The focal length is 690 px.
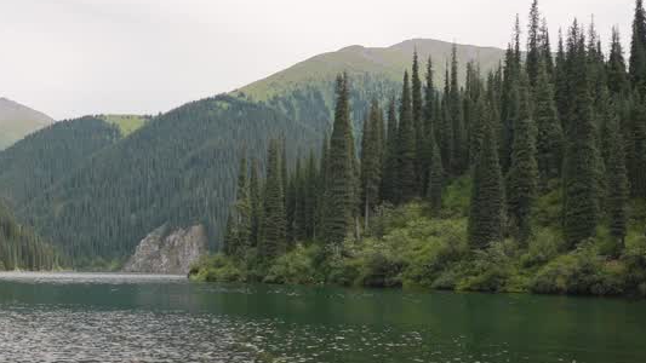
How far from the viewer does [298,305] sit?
203 feet

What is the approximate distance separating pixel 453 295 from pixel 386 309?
926 inches

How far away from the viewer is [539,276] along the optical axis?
85733 millimetres

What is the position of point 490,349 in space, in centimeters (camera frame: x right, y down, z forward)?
(717, 779, 3392)

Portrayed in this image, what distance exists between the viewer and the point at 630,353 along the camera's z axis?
33.3 m

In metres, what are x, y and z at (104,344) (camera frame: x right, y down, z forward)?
(-10.75, 8.06, 32.06)

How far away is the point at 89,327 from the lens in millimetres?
40056

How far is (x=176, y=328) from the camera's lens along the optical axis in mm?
40850

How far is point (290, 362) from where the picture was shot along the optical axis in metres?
27.9

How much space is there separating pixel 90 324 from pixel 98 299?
30434 millimetres

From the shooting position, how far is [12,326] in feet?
125

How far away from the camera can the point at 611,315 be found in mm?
54756

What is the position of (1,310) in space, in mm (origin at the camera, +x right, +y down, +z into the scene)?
(-25220, 10166, 49535)

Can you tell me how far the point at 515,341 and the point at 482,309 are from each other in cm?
2276

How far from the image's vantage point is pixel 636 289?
257 ft
